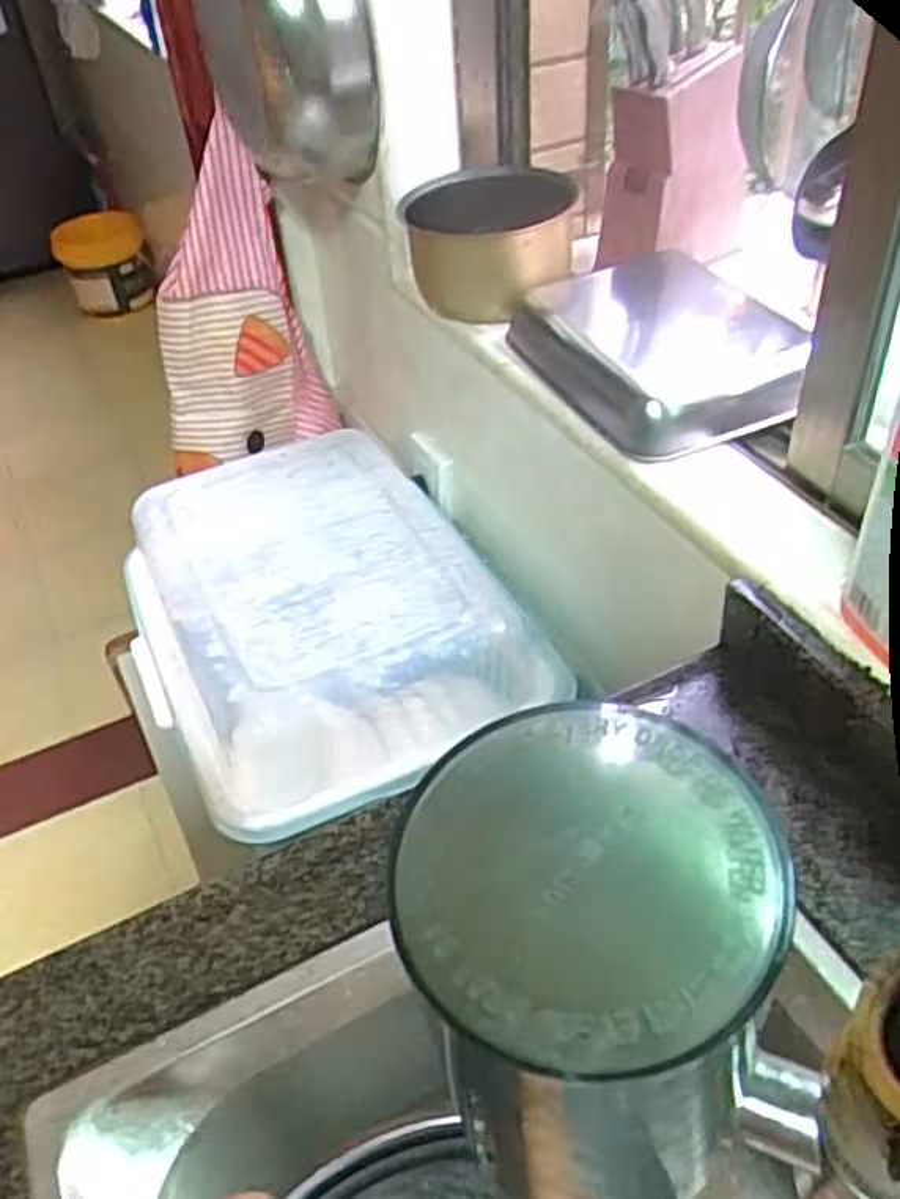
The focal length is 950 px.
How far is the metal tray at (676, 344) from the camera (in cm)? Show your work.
Edge pixels: (506, 340), (811, 340)
True size ~ 25.9 cm
Size in the image = 811 - 506 = 305 px
Depth = focal length * true size / size in the image = 950 * 25.9 / 305 = 80.7 cm
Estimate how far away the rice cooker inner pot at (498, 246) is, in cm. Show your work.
Edge pixels: (397, 214), (574, 214)
True size ~ 17.1 cm
Size in the image = 574 - 397 = 177 px
Depth = focal length * true size / size in the image = 950 * 17.1 / 177 = 91.8 cm
